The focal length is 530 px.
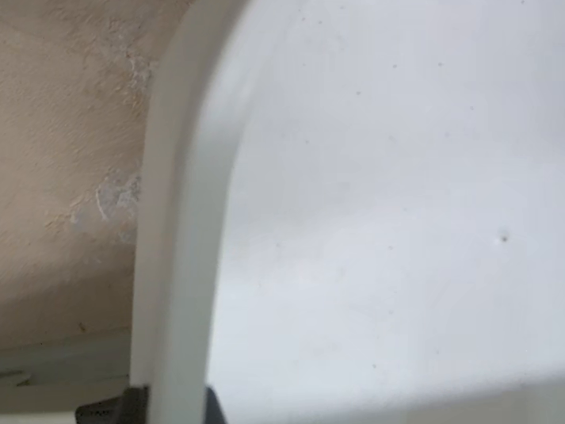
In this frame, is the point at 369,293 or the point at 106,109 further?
the point at 106,109

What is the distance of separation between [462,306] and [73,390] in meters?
0.131

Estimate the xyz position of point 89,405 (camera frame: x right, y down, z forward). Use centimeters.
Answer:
(-6.5, 5.9, 18.1)

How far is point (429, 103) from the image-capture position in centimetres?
15.1

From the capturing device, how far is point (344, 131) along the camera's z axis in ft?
0.466

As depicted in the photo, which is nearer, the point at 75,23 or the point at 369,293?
the point at 369,293

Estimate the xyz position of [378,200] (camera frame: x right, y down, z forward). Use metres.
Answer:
(0.024, -0.004, 0.153)

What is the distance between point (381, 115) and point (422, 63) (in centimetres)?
1.7

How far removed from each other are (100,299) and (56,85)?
86 mm

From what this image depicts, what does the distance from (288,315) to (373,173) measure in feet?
0.137

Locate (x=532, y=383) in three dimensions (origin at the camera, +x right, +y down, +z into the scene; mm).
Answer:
(76, 48, 200)

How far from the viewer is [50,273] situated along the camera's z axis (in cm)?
21.9

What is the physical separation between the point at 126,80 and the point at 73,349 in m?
0.106

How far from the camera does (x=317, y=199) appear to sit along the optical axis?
0.474ft

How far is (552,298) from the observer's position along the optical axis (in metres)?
0.193

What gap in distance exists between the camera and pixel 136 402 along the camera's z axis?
8.2 centimetres

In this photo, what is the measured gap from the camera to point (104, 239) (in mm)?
219

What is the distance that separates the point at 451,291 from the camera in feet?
0.571

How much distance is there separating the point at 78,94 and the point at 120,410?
0.157 m

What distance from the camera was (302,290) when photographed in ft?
0.494
